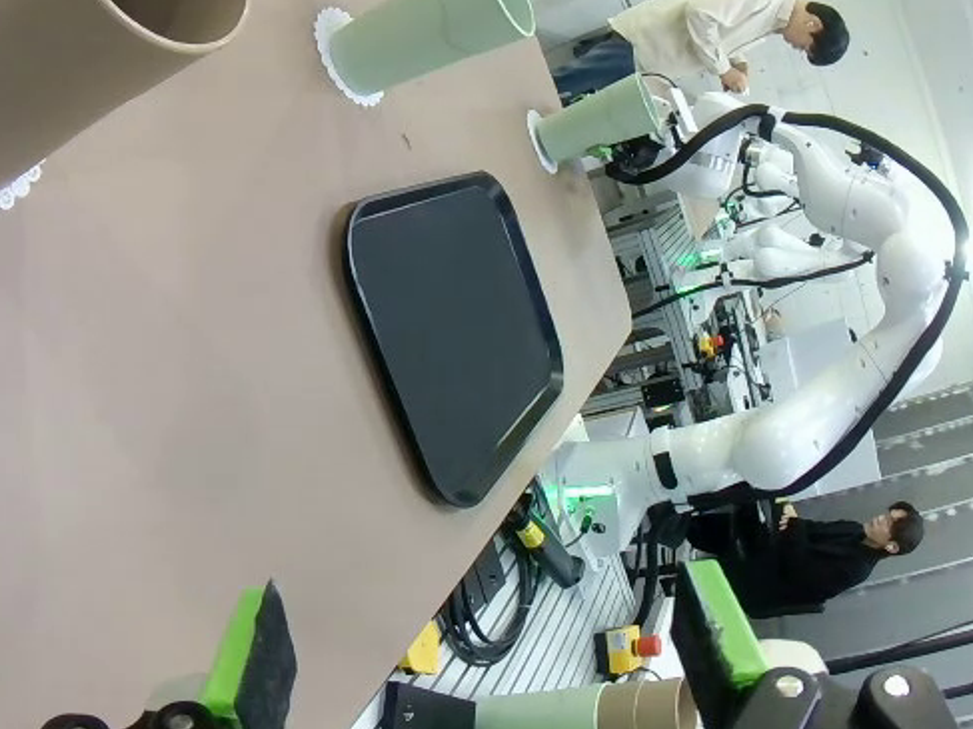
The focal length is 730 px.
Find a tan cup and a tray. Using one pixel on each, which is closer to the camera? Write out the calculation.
Tan cup: at (78, 18), depth ≈ 18.3 cm
Tray: at (456, 324), depth ≈ 65.6 cm
Comparison: 18.3 < 65.6
Closer to the camera: tan cup
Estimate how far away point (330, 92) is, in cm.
55.9
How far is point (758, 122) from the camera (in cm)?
108.9
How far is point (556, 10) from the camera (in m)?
4.004
